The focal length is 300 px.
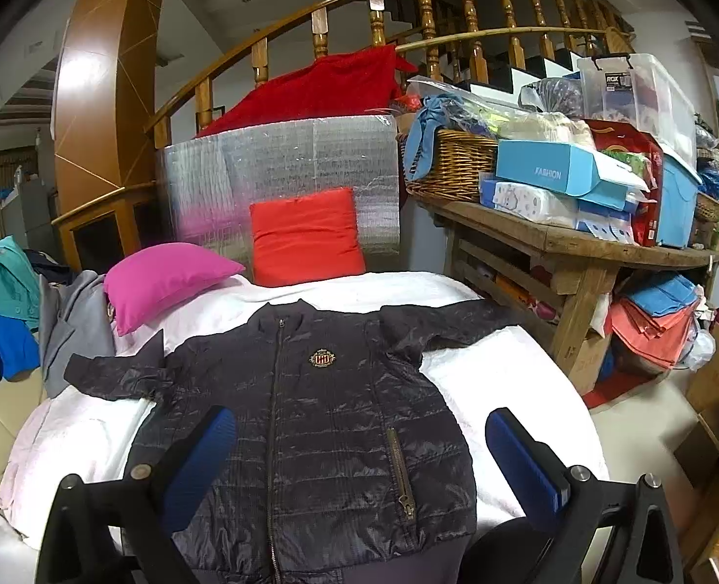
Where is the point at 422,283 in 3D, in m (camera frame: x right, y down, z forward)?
(0.192, -0.026, 0.907)

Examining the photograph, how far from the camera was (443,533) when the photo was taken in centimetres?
22.5

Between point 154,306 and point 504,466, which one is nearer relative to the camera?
point 504,466

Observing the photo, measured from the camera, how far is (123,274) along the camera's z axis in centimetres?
64.2

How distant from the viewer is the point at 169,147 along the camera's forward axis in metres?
0.932

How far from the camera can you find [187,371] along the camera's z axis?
20.19 inches

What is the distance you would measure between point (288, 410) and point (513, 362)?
435mm

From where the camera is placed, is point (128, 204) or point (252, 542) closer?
point (252, 542)

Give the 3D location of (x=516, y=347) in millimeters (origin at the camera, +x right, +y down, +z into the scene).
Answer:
(341, 113, 582)

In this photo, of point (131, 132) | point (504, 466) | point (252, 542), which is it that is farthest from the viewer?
point (131, 132)

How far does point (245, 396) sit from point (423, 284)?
2.018 feet

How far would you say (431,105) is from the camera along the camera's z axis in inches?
28.95

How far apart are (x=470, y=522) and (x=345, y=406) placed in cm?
25.3

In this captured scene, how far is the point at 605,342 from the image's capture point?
2.606ft

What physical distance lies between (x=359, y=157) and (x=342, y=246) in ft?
1.237

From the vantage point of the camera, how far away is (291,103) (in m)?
0.992

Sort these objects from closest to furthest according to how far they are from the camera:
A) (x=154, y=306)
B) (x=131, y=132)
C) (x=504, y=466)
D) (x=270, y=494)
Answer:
(x=504, y=466)
(x=270, y=494)
(x=154, y=306)
(x=131, y=132)

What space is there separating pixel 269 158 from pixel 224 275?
55.5 centimetres

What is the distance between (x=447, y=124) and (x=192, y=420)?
0.925 metres

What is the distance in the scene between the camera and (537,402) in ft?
1.417

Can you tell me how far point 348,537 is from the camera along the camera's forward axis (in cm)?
23.9

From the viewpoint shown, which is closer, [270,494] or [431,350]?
[270,494]

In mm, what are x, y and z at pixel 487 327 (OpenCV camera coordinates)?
(285, 75, 626)
